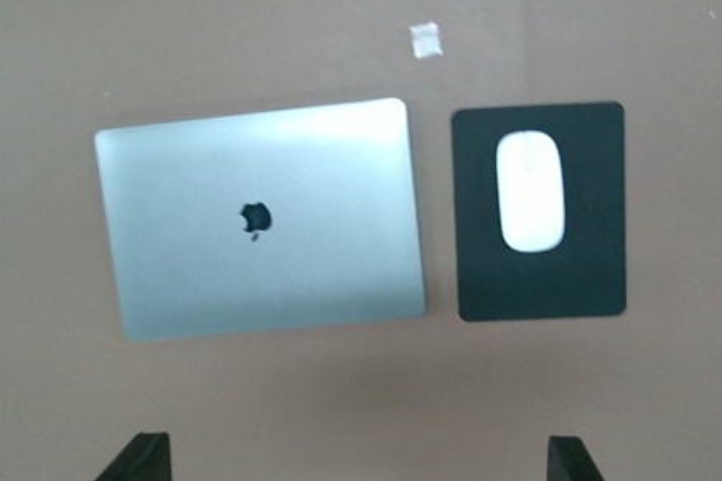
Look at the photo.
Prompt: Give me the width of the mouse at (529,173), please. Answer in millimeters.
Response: 61

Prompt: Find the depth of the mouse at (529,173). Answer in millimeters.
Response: 608

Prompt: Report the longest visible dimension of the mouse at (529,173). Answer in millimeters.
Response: 118

